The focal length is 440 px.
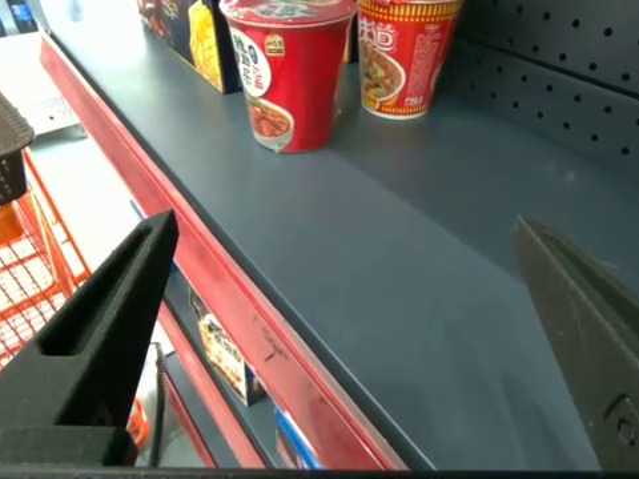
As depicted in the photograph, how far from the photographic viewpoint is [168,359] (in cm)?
104.1

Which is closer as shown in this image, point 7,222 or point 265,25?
point 265,25

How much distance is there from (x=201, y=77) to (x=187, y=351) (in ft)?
1.421

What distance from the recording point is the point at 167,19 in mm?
521

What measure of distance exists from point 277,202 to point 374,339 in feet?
0.442

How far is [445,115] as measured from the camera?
436 mm

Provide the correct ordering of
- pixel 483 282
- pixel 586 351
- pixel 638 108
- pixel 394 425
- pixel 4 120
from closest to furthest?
1. pixel 586 351
2. pixel 394 425
3. pixel 483 282
4. pixel 638 108
5. pixel 4 120

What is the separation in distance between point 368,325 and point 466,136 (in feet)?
0.774

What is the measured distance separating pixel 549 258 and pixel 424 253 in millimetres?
193

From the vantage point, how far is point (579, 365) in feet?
0.303

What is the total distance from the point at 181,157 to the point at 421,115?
0.233 m

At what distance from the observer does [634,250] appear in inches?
11.85

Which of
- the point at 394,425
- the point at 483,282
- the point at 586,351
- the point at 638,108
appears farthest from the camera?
the point at 638,108

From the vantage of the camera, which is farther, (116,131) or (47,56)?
(47,56)

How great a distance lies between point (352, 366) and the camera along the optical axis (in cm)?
23.7

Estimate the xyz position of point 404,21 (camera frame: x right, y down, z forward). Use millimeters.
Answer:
(72, -185, 371)

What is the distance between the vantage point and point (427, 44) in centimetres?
39.0

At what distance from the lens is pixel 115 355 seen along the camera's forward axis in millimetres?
84

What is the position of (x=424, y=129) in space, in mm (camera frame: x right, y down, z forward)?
(98, -104, 412)

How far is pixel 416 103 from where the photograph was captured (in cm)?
42.3

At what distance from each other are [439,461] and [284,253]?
153 mm

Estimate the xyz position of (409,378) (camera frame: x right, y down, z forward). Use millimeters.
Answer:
(48, 73, 232)

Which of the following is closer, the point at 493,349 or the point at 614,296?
the point at 614,296
